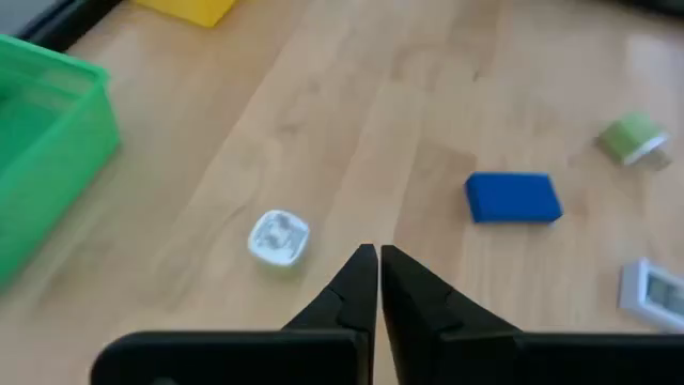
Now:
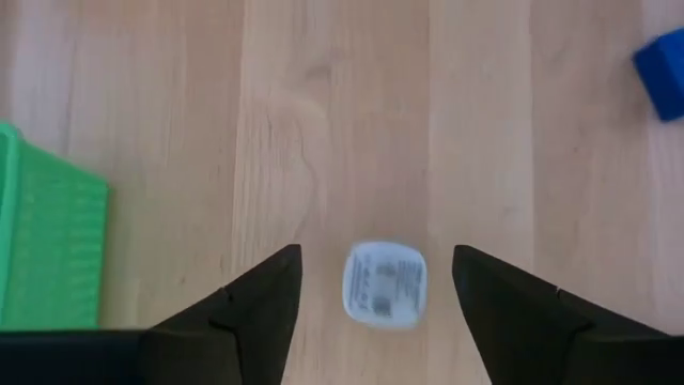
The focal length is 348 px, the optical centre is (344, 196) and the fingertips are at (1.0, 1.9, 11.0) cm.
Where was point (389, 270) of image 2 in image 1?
[286, 225]
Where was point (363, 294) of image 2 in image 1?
[265, 235]
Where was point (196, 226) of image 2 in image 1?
[167, 185]
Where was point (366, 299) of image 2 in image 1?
[265, 239]
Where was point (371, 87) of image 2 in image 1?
[315, 148]
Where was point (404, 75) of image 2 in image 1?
[337, 148]
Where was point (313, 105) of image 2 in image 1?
[278, 144]
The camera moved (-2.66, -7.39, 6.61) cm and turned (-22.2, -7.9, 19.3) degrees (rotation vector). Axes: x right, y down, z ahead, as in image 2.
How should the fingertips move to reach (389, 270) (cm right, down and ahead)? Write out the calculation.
Same point in image 1: (286, 225)
Lens distortion: small
Without the rotation = (286, 225) rotated by (22.2, 7.9, -19.3) degrees = (323, 100)
Parallax in y = 100 − 270 = -170 px
Pixels from centre = 100 − 196 = -96 px
Depth = (focal length × move down − pixels from centre × move ahead) / parallax = (348 × (-7.39) − (-96) × 6.61) / (-170) = (-2571.72 − (-634.56)) / (-170) = -1937.16 / (-170) = 11.4 cm
Right of the camera = (x − centre x) × depth / focal length = (389 − 344) × 11.4 / 348 = 1.5 cm
Down from the camera = (y − centre y) × depth / focal length = (270 − 196) × 11.4 / 348 = 2.4 cm
Offset = (right, down, depth) − fingertips = (1.5, 2.4, 11.4) − (1.0, 1.9, 11.0) = (0.5, 0.5, 0.4) cm
Between the fingers? yes
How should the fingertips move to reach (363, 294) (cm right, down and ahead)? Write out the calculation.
Same point in image 1: (265, 235)
Lens distortion: small
Without the rotation = (265, 235) rotated by (22.2, 7.9, -19.3) degrees = (307, 117)
Parallax in y = 117 − 294 = -177 px
Pixels from centre = 117 − 196 = -79 px
Depth = (focal length × move down − pixels from centre × move ahead) / parallax = (348 × (-7.39) − (-79) × 6.61) / (-177) = (-2571.72 − (-522.19)) / (-177) = -2049.53 / (-177) = 11.6 cm
Right of the camera = (x − centre x) × depth / focal length = (363 − 344) × 11.6 / 348 = 0.6 cm
Down from the camera = (y − centre y) × depth / focal length = (294 − 196) × 11.6 / 348 = 3.3 cm
Offset = (right, down, depth) − fingertips = (0.6, 3.3, 11.6) − (1.0, 1.9, 11.0) = (-0.4, 1.4, 0.6) cm
Between the fingers? maybe
